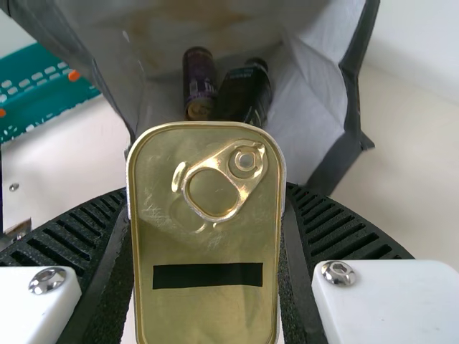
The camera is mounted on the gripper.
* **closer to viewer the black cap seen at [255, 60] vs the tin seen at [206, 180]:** tin
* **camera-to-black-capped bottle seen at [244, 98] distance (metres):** 0.368
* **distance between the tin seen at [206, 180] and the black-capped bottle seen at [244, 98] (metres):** 0.290
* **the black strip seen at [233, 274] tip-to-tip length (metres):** 0.039
